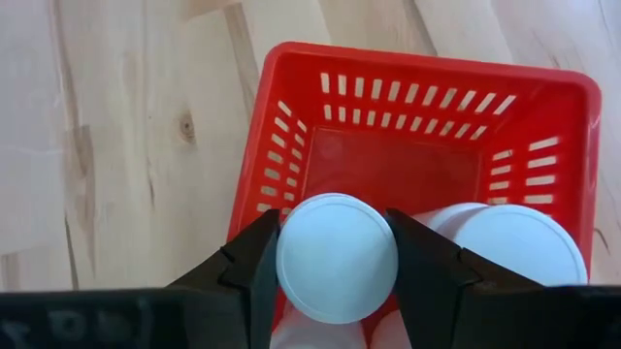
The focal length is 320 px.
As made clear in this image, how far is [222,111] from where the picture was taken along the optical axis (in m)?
0.18

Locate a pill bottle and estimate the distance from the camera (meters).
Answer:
[338,257], 0.087 meters

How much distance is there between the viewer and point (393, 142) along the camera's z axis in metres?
0.16

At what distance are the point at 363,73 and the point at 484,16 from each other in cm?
9.9

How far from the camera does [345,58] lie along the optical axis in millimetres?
112

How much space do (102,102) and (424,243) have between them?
19.9cm

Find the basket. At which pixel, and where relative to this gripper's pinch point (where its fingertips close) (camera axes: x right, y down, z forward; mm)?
[290,126], offset (-19, -38, 29)

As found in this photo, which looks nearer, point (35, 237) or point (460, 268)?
point (460, 268)

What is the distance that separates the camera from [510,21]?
0.536ft

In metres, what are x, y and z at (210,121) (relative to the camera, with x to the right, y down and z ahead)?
(-0.056, -0.028, 0.179)

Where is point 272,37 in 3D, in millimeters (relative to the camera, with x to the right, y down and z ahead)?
(-21, -77, 181)

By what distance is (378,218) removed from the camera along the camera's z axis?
0.09 metres

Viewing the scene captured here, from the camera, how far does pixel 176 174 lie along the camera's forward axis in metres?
0.18

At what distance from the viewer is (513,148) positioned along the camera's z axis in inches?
5.26

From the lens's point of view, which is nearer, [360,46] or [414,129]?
[414,129]

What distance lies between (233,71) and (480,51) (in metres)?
0.13

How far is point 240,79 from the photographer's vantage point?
0.590 ft
